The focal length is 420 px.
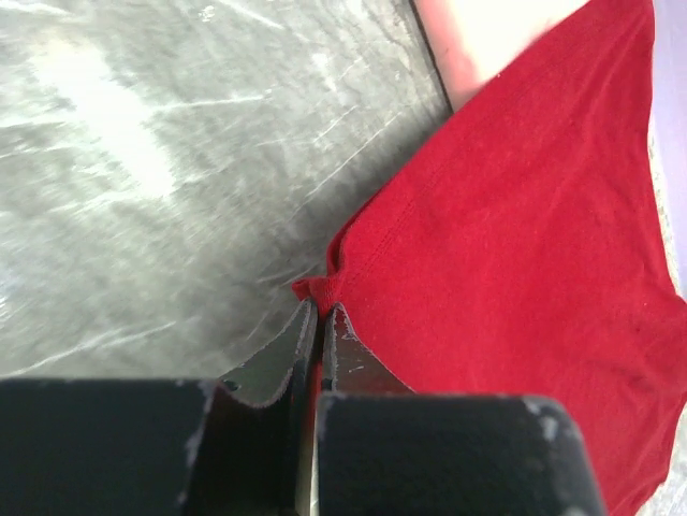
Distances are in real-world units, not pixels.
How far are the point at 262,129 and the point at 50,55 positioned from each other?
0.322 ft

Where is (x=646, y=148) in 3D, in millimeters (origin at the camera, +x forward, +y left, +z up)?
(419, -308, 113)

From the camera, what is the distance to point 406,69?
27.6 cm

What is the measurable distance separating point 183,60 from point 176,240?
89 mm

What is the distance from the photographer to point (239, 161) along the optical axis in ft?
0.743

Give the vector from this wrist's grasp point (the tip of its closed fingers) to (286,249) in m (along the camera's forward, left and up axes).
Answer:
(0.099, 0.027, 0.024)

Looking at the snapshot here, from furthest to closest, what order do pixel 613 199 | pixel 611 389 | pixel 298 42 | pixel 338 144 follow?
1. pixel 611 389
2. pixel 613 199
3. pixel 338 144
4. pixel 298 42

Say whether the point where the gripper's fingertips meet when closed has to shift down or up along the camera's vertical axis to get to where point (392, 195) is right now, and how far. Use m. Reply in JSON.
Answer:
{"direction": "up", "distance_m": 0.054}

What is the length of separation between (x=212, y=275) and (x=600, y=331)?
15.61 inches

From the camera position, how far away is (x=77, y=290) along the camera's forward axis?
0.638 feet

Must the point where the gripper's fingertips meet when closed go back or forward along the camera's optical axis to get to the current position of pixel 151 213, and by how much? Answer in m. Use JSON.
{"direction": "forward", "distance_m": 0.058}

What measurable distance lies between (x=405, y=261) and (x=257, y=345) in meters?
0.100

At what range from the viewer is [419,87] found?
284mm

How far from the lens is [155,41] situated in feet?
0.649

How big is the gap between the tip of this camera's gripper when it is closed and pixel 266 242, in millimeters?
103

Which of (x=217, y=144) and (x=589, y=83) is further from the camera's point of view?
(x=589, y=83)

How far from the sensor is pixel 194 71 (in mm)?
209

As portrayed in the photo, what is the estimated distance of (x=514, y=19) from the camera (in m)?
0.285

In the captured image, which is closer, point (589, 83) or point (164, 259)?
point (164, 259)

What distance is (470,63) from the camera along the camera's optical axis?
271mm

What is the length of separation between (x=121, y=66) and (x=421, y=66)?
18.5 centimetres

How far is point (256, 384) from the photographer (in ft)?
0.250

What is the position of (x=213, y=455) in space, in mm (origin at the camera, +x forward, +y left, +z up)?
(37, 11, -17)

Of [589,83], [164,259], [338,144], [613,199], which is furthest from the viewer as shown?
[613,199]

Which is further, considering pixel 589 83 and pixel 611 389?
pixel 611 389

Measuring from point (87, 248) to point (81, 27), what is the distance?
9.8 centimetres

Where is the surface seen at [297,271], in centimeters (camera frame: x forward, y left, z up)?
(25.4, 2.7, -0.6)
